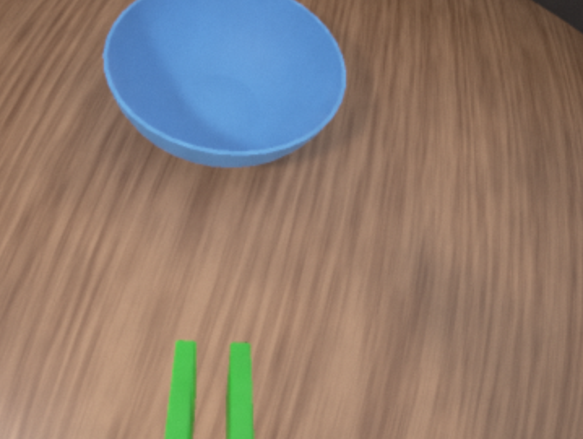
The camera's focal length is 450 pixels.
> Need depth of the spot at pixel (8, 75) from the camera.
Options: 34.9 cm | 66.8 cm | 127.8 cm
34.9 cm
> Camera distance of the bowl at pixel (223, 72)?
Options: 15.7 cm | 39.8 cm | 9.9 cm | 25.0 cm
39.8 cm
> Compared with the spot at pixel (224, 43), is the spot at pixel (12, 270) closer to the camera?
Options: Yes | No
Yes
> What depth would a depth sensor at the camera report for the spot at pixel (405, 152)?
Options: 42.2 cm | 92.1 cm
42.2 cm
